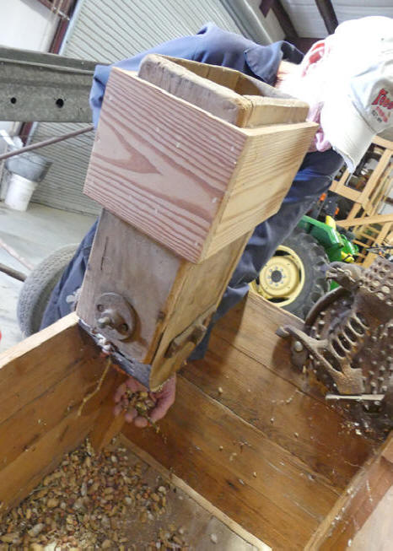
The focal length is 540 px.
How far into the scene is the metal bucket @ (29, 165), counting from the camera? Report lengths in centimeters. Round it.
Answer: 315 centimeters.
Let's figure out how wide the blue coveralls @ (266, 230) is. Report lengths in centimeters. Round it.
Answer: 53 centimeters.
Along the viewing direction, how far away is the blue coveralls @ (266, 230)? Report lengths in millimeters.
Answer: 1210 millimeters.
